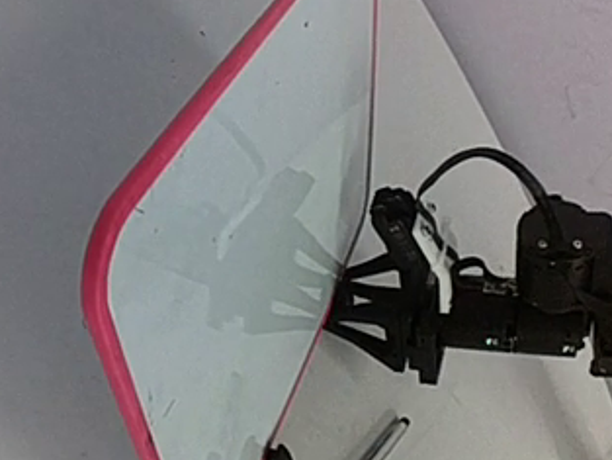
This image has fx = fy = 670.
Camera-to-spot at pixel (x=288, y=51) range, in centimeters? Roughly is fine. 29 centimeters
Need depth of the spot at pixel (x=542, y=412) from the camera. [centimeters] Roughly is fine. 71 centimeters
The spot at pixel (x=22, y=318): less than 70 centimeters from camera? (yes/no) yes
Find the real distance, not the image one, between the spot at pixel (x=114, y=345) and the spot at pixel (x=544, y=404). [centimeters] Roughly is fine. 64 centimeters
